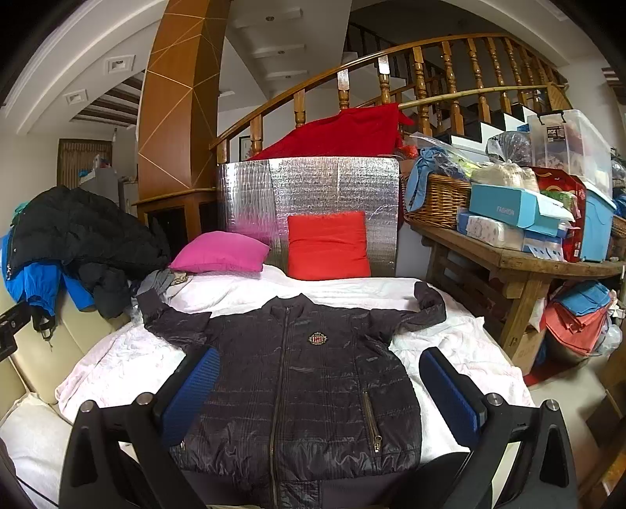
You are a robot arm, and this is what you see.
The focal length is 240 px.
Checking: how far is point (376, 126) from my camera right now?
[A] 367 mm
[B] 643 mm
[C] 1128 mm
[C] 1128 mm
From the camera's point of view, which is nearer: point (423, 348) or point (412, 420)?
[A] point (423, 348)
[B] point (412, 420)
[B] point (412, 420)
how far away is point (396, 343) from the camera in this shot
[A] 392 mm
[B] 611 mm
[B] 611 mm
Is point (263, 180) more distant from the camera than 700 mm?
[A] Yes
[B] No
[A] Yes
What's the depth to point (505, 361)?
[A] 477 mm
[B] 1018 mm
[A] 477 mm
How far does point (118, 320) lie from the point of view of this shot?
[A] 243 mm
[B] 407 mm
[C] 1137 mm
[D] 680 mm
[D] 680 mm
dist point (396, 343) to point (118, 320)?
[A] 978 mm
[B] 626 mm
[A] 978 mm
Compute the norm of the vector from point (505, 361) to point (376, 126).
[A] 1255 mm
[B] 667 mm
[A] 1255 mm
